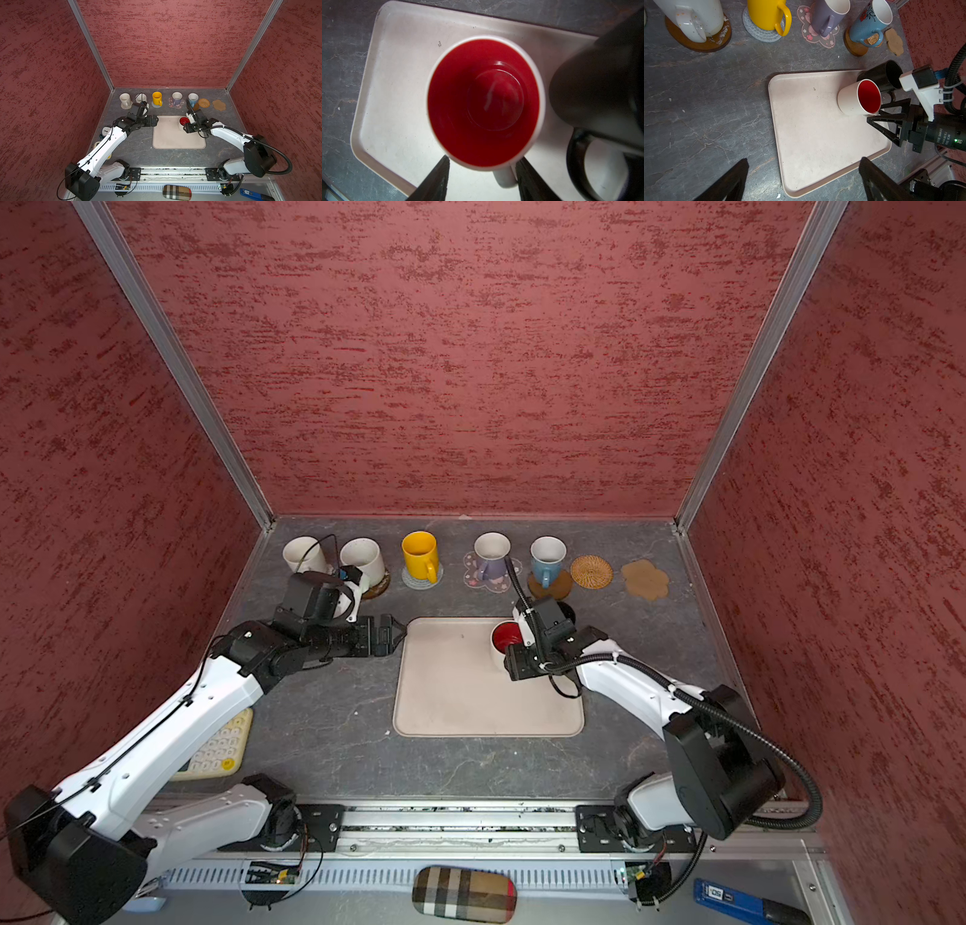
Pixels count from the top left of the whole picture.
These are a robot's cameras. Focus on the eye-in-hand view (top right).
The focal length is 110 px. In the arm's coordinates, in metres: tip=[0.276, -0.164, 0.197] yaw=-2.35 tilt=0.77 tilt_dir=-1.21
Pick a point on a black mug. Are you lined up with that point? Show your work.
Black mug: at (882, 76)
Spot straight below the gripper: (774, 140)
Error right in the picture ~ 0.270 m
Error up in the picture ~ 0.151 m
Picture right, in the arm's axes = (cos(yaw), sin(yaw)) = (cos(-2.35), sin(-2.35)) = (-0.703, -0.711)
Picture up, in the arm's axes = (-sin(yaw), cos(yaw)) = (0.711, -0.703)
Move = error right * picture right + error up * picture up = 0.270 * (-0.703, -0.711) + 0.151 * (0.711, -0.703) = (-0.082, -0.298) m
Target = tip + move = (0.276, -0.164) + (-0.082, -0.298) = (0.194, -0.462) m
Distance to move = sqrt((-0.082)**2 + (-0.298)**2) = 0.309 m
Lined up (within 0.02 m)? 0.309 >= 0.02, so no
